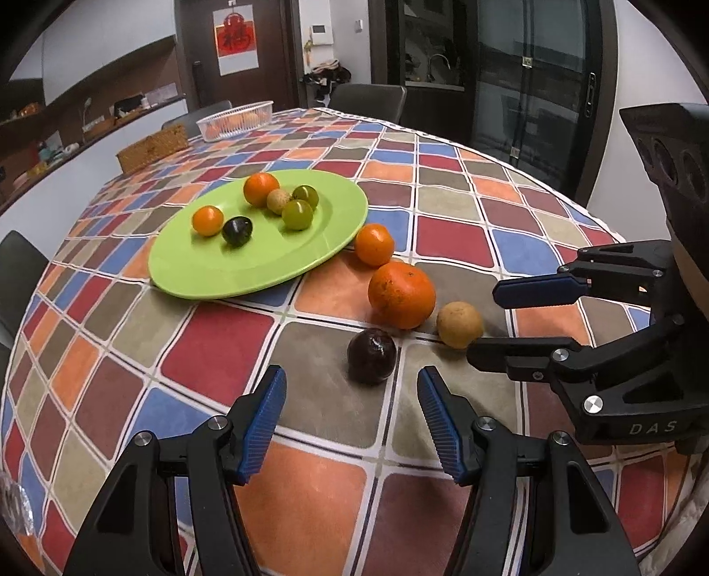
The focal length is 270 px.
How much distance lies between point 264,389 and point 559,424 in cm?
15.9

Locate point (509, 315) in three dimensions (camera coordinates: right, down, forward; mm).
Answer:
(110, 10, 168)

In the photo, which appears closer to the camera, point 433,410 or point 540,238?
point 433,410

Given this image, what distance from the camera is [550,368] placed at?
8.4 cm

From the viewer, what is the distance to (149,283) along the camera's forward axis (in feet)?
0.69

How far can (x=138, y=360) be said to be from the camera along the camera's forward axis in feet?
0.50

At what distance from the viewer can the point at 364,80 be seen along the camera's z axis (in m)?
1.52

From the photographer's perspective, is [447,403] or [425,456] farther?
[425,456]

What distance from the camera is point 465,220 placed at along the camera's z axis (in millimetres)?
251

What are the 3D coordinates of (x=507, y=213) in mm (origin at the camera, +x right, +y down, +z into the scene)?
(179, -100, 264)

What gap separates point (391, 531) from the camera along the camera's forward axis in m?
0.09

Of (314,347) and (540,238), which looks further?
(540,238)

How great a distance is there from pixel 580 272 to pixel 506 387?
0.262 ft

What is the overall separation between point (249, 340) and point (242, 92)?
7.994ft

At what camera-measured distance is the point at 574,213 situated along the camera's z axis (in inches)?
11.04

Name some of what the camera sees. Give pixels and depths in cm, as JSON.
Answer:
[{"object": "green plate", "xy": [199, 275], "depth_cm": 19.2}, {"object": "white basket", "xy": [234, 119], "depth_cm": 61.8}, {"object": "tan round fruit", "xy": [460, 324], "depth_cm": 13.9}, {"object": "dark plum", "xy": [371, 356], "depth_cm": 13.3}, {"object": "wicker box", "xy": [153, 148], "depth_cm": 59.9}]

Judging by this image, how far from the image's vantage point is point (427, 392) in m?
0.10

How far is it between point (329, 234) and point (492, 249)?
145 millimetres
